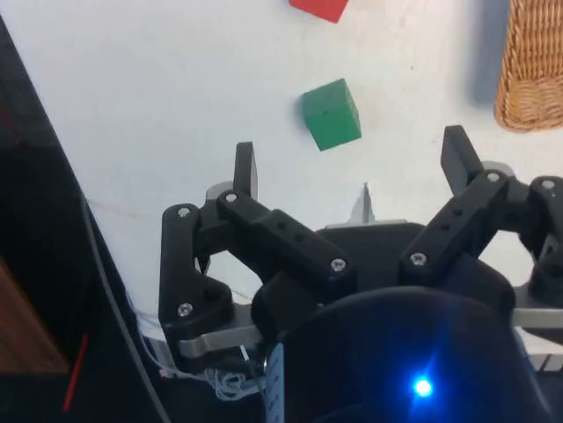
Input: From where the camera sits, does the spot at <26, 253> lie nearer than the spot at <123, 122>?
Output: no
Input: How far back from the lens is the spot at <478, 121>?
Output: roughly 630 millimetres
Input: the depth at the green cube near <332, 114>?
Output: roughly 565 millimetres
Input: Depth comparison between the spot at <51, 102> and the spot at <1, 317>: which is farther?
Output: the spot at <1, 317>
